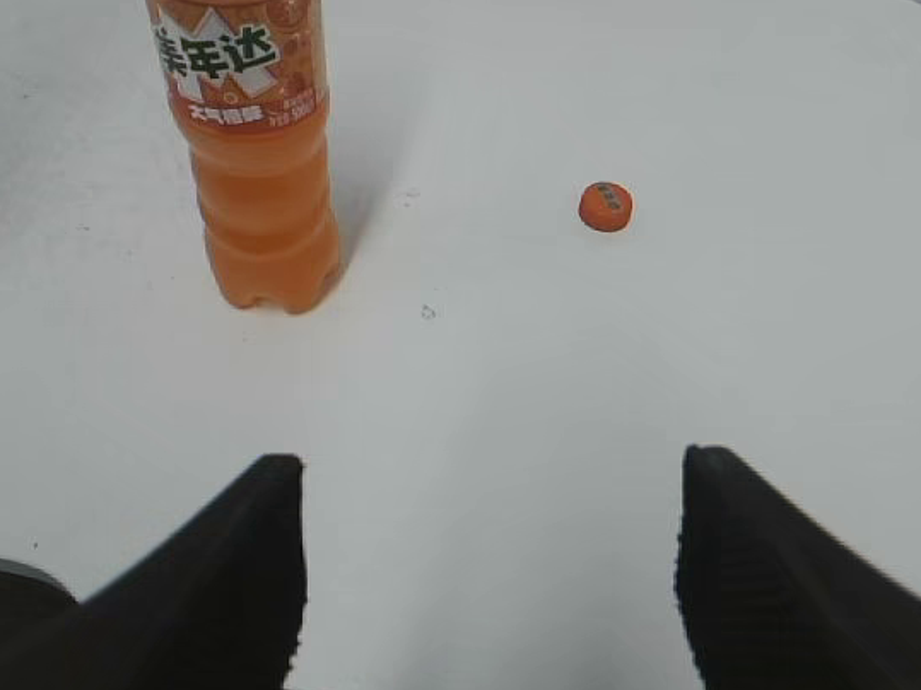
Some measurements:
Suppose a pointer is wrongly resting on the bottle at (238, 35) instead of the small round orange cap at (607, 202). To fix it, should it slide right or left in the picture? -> right
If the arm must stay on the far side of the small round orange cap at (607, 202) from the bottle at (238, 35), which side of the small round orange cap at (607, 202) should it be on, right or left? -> right
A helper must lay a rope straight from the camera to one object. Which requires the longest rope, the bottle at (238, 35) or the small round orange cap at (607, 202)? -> the small round orange cap
